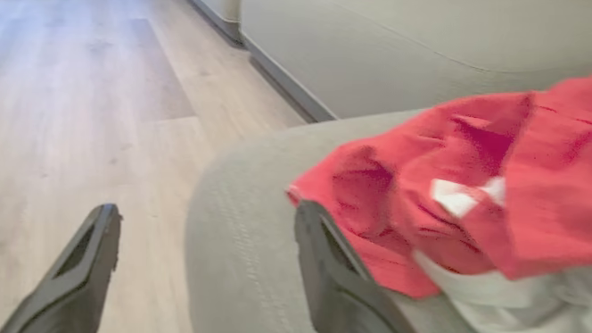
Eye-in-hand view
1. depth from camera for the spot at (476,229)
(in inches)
9.6 inches
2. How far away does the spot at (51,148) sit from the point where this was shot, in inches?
43.9 inches
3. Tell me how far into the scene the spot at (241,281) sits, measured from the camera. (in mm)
354 millimetres
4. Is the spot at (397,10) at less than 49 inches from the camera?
Yes
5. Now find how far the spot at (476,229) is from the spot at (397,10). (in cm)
81.8 centimetres
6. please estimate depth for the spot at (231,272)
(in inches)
14.5 inches
